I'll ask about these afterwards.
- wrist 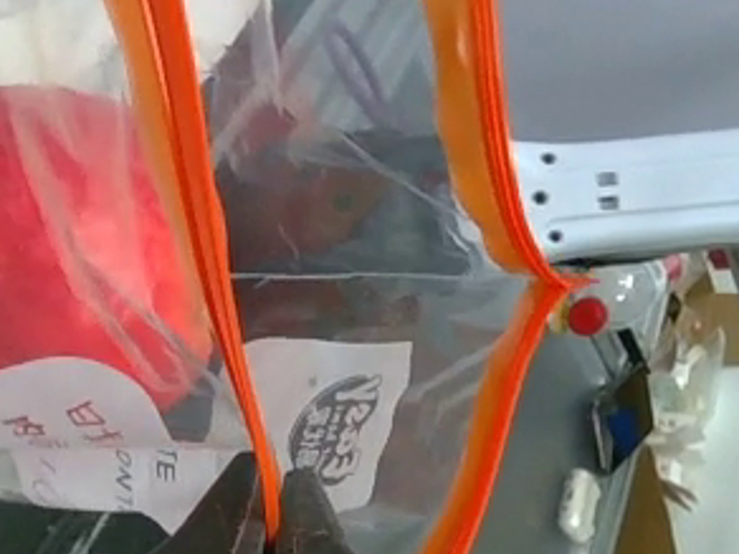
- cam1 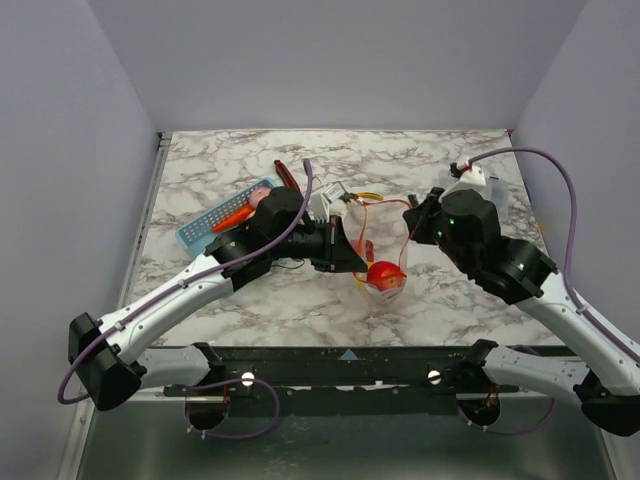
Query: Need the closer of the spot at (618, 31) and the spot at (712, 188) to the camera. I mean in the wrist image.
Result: The spot at (712, 188)
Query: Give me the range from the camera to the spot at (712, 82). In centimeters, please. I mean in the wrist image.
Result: ~72.4 cm
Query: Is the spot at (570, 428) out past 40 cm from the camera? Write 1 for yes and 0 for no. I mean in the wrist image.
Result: 1
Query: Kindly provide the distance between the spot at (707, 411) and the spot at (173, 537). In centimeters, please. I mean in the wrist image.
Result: ~288.8 cm
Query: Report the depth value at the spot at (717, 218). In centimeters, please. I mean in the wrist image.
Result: ~44.6 cm
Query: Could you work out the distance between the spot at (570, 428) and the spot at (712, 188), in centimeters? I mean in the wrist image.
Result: ~46.7 cm
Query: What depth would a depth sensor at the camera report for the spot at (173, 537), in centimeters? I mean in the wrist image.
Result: ~10.6 cm
